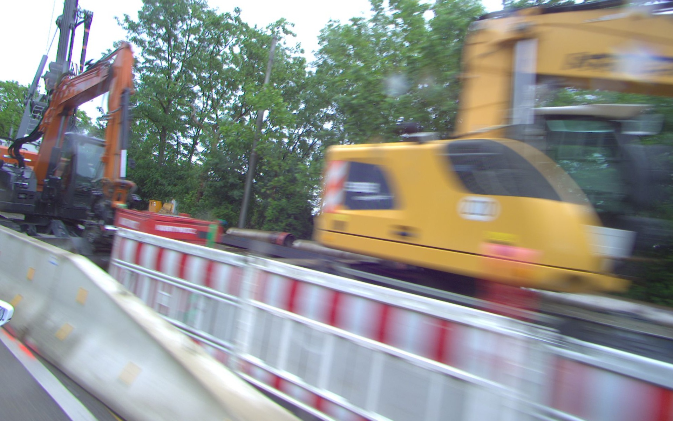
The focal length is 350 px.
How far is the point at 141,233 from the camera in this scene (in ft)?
13.8

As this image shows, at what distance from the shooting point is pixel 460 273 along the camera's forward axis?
2.85 metres

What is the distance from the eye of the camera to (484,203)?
2.74 m

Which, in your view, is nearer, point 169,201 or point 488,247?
point 488,247

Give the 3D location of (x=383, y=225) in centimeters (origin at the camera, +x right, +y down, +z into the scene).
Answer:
(44, 5, 335)

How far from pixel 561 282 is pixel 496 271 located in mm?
464

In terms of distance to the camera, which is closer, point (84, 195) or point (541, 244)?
point (541, 244)

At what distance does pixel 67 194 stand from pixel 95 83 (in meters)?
2.82

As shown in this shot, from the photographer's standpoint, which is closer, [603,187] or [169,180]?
[603,187]

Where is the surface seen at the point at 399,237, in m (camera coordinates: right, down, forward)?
(0.57, 0.16, 3.25)

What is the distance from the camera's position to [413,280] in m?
3.96

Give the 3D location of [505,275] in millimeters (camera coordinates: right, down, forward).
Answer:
(1267, 405, 2608)

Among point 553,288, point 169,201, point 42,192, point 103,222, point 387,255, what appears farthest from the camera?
point 169,201

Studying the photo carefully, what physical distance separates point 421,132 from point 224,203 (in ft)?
51.1

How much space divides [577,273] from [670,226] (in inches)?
25.1

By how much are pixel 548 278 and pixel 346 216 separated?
193cm

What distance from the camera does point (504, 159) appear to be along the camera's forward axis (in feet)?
9.88

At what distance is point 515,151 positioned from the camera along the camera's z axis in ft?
9.56

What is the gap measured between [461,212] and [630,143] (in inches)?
78.4

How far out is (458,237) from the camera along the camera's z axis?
2872mm

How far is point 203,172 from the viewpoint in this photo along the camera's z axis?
56.5ft

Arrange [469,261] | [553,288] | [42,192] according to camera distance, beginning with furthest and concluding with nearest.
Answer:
[42,192], [469,261], [553,288]

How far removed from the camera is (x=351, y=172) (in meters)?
3.63
